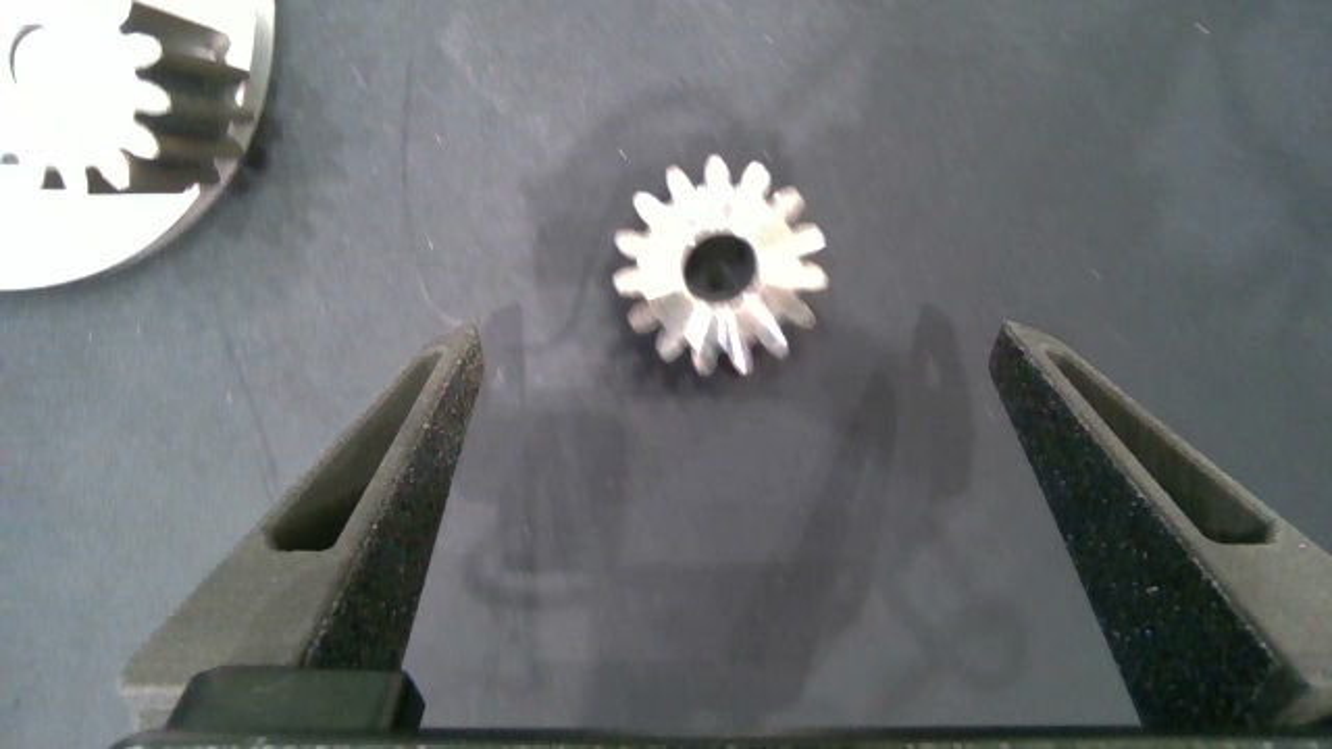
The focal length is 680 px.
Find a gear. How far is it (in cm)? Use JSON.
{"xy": [719, 273], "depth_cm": 13.8}
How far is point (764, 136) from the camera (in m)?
0.151
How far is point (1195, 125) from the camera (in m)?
0.150
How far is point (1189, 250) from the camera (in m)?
0.157
